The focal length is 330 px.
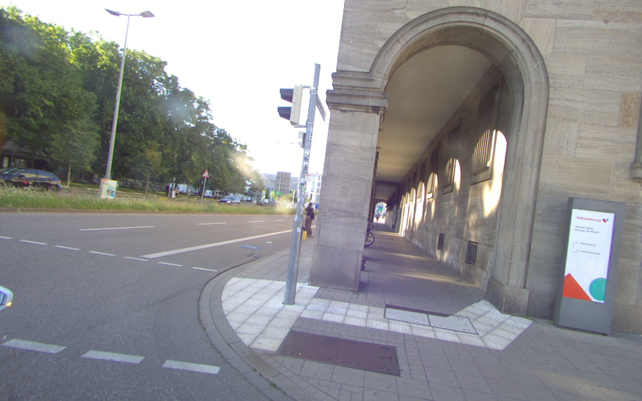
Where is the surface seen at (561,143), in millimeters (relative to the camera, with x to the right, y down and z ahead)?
(3937, -1048, 5432)

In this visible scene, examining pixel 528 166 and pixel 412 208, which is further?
pixel 412 208

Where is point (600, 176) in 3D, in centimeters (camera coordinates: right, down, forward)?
(449, -51, 533)

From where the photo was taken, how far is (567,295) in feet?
16.5

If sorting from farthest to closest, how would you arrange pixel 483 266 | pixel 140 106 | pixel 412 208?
1. pixel 140 106
2. pixel 412 208
3. pixel 483 266

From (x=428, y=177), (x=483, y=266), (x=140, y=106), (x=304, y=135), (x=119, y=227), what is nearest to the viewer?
(x=304, y=135)

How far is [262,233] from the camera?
51.6 feet

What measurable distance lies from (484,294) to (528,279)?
1193mm

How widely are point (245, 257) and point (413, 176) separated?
16.6m

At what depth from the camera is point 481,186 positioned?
26.0 ft

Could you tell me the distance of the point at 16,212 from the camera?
997cm

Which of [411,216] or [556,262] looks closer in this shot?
[556,262]

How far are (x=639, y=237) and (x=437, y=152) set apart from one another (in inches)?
398

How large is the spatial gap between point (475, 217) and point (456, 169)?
3.02 m

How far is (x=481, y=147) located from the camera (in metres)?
8.05

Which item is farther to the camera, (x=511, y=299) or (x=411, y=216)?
(x=411, y=216)

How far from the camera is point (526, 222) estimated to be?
544cm

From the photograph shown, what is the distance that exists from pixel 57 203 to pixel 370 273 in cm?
1119

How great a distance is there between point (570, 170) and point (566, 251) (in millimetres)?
1292

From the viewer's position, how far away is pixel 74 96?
29.6 meters

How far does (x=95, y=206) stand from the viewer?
521 inches

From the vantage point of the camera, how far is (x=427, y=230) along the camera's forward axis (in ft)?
48.7

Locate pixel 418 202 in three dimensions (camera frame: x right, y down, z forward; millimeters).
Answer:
(5483, -395, 18824)
